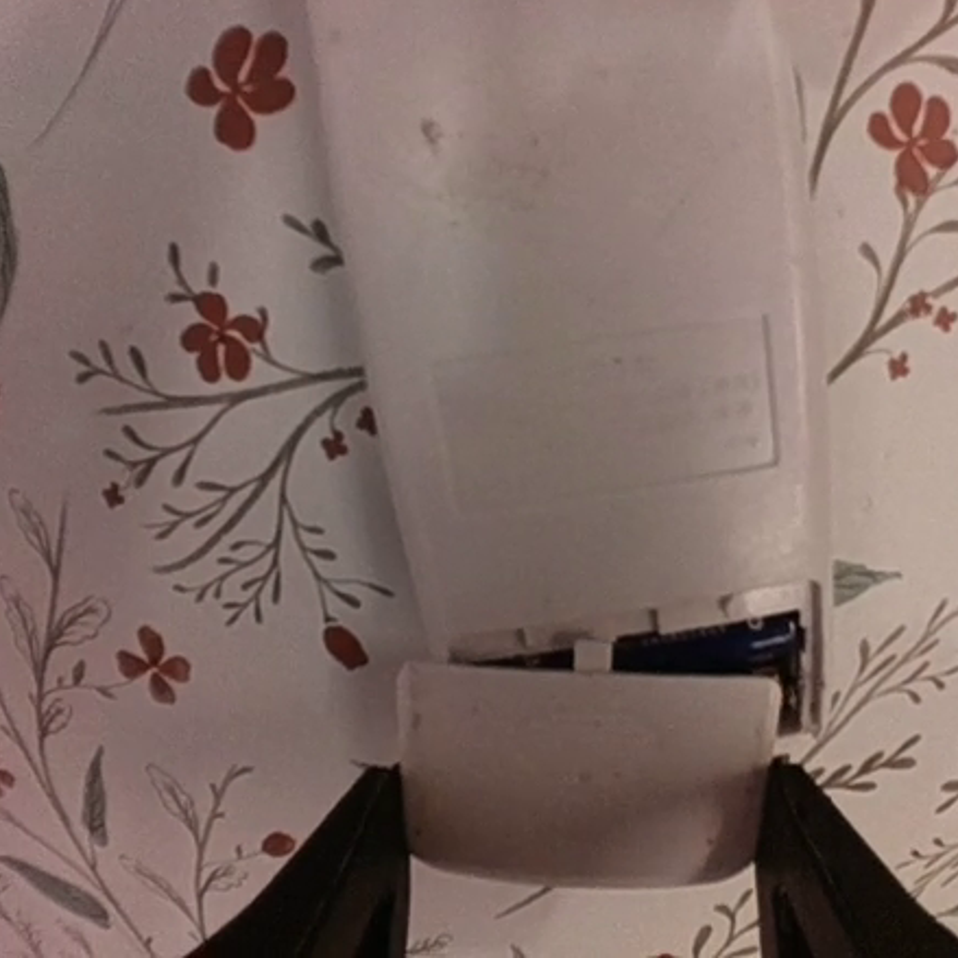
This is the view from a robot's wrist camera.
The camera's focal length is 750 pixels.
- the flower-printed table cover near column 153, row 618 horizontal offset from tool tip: 7 centimeters to the left
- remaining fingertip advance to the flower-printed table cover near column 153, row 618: 2 centimeters
